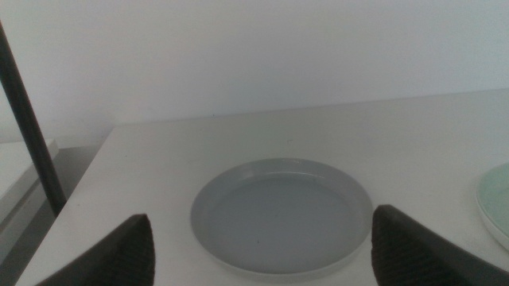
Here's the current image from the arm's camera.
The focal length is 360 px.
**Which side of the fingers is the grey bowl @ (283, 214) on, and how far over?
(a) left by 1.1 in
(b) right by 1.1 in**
(b)

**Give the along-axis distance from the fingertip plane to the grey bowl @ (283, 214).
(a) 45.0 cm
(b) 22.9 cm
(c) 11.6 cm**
(b)

